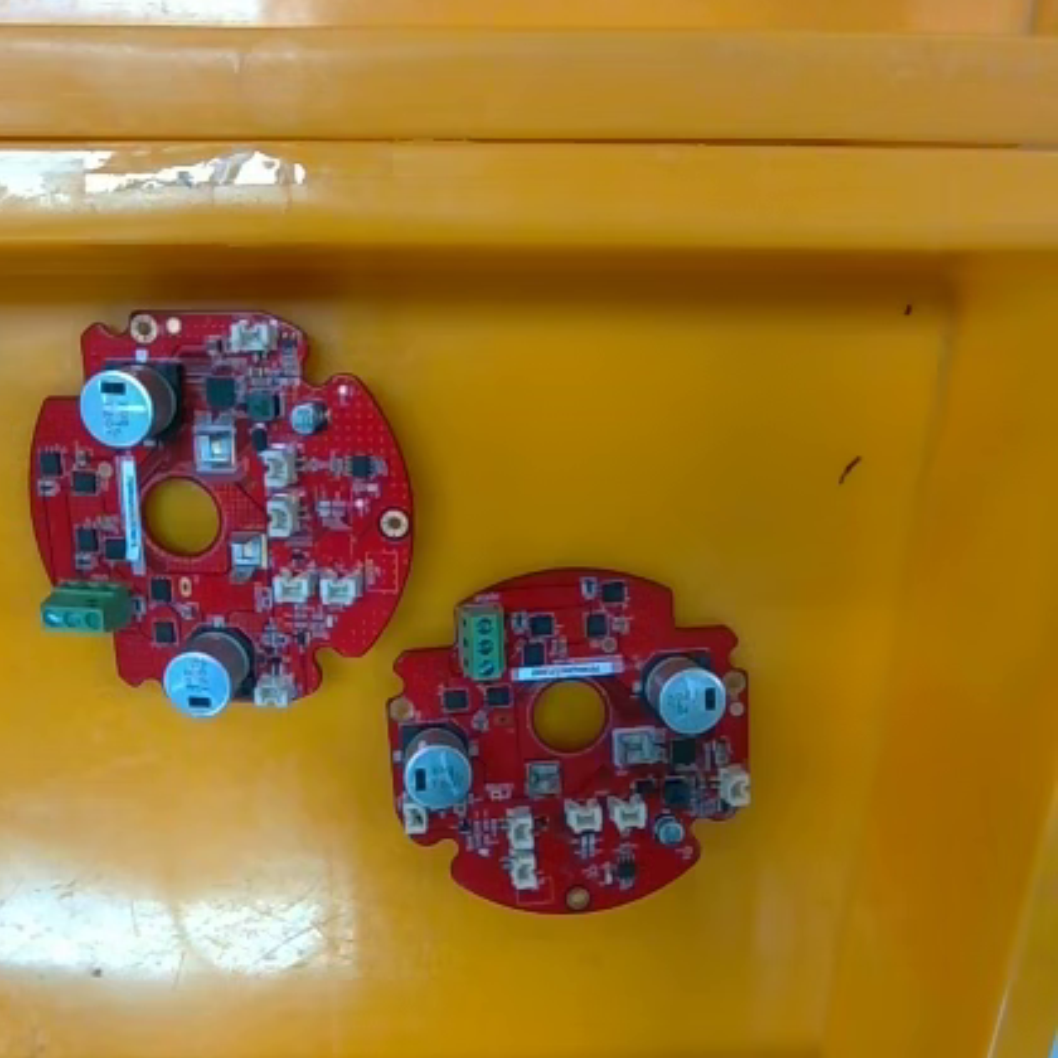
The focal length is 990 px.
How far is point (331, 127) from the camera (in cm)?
15.2
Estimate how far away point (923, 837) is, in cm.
24.4
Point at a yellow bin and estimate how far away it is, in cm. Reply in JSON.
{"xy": [754, 240], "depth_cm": 15.9}
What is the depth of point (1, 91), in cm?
14.9
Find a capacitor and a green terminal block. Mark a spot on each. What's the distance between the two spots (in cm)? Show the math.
Capacitor: pixel (119, 409), depth ~ 20.7 cm
Green terminal block: pixel (69, 610), depth ~ 22.6 cm
Difference across the image ~ 4.5 cm
Depth difference = 22.6 - 20.7 = 1.9 cm
Distance = sqrt(difference across the image**2 + depth difference**2) = sqrt(4.5**2 + 1.9**2) = 4.9 cm
